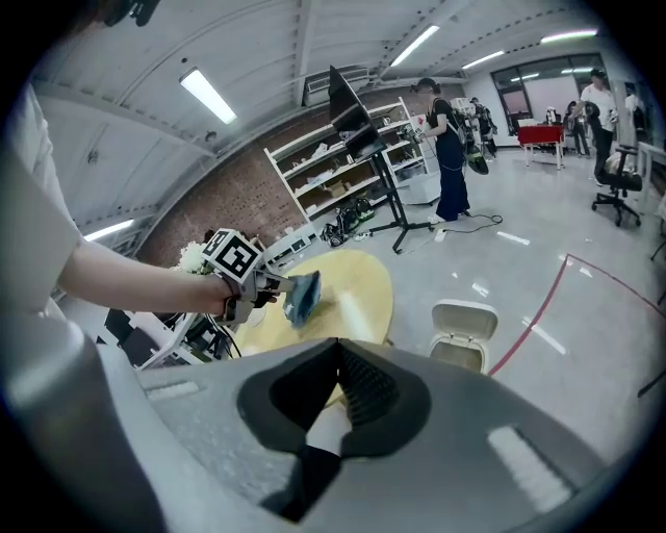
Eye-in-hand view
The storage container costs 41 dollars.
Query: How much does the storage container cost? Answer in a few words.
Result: 41 dollars
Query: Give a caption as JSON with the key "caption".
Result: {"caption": "Wide-angle gripper view of a workshop room with a round table, shelves and several people"}
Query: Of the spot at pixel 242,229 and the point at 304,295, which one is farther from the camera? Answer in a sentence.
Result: For the point at 304,295 versus the spot at pixel 242,229, the deeper object is the spot at pixel 242,229.
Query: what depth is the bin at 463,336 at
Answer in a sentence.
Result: The distance from the camera to the bin at 463,336 is 0.42 metres.
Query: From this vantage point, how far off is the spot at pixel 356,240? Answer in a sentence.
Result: Looking through the camera, the spot at pixel 356,240 is about 2.38 metres away.
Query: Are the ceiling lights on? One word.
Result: Yes
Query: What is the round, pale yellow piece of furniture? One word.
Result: Table
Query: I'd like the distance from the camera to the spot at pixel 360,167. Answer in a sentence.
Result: From the lens, the spot at pixel 360,167 is about 3.21 metres away.
